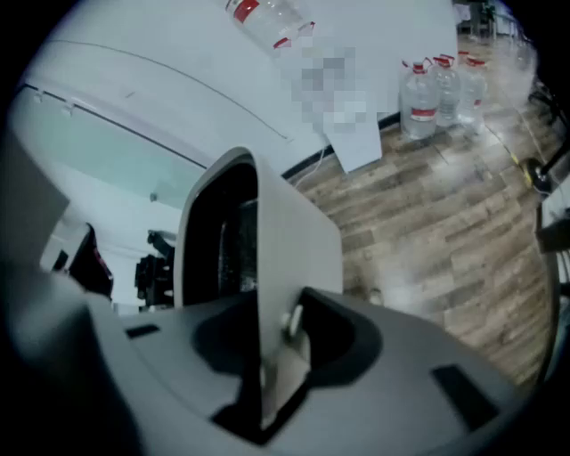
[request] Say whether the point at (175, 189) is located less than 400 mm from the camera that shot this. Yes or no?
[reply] no
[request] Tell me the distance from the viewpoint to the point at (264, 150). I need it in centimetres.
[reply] 96.7 cm
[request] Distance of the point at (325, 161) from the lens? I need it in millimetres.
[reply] 1043 mm
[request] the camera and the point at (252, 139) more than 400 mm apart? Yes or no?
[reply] yes
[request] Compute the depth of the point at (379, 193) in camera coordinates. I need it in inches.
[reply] 28.4 in
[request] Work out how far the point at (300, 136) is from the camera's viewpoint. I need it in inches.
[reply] 34.8 in
